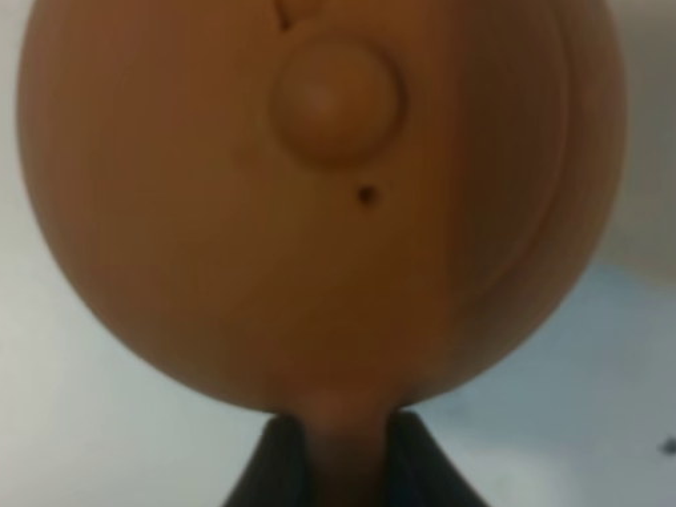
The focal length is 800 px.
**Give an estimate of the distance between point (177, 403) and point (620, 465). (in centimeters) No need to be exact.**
It's about 14 centimeters.

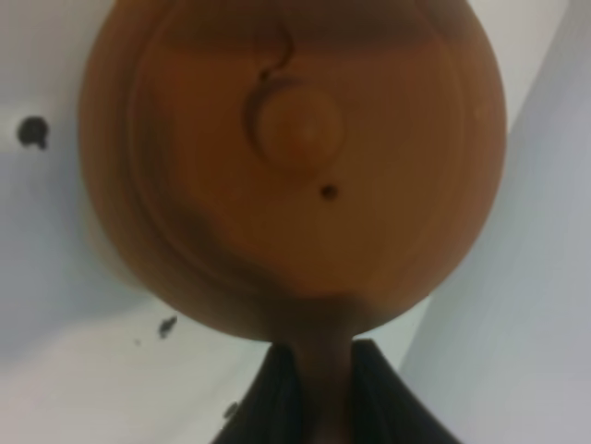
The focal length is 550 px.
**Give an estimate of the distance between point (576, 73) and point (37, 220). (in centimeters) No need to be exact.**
It's about 38 centimeters.

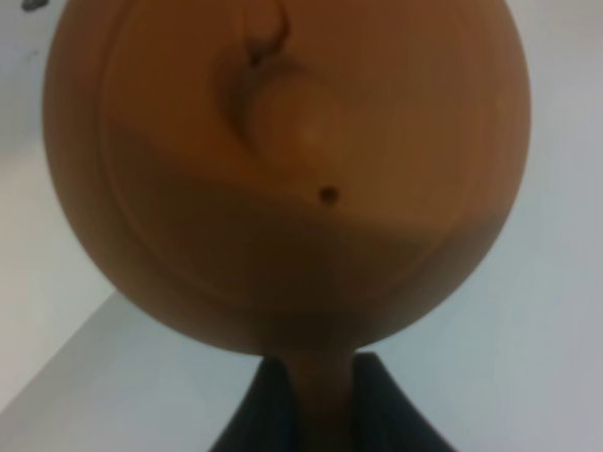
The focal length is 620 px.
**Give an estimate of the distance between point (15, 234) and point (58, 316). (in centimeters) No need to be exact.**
It's about 9 centimeters.

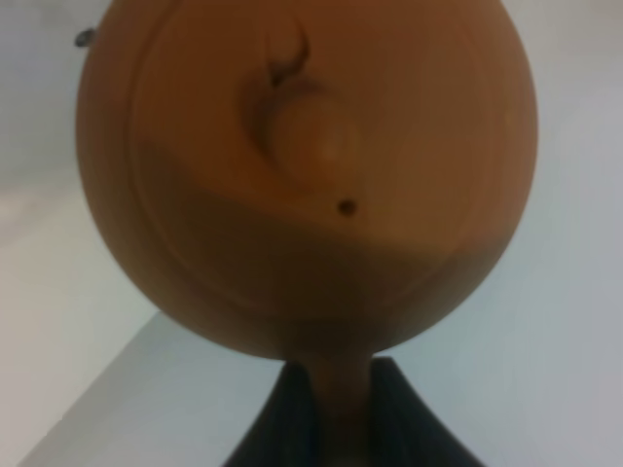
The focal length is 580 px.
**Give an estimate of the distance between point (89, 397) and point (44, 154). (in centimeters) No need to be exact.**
It's about 20 centimeters.

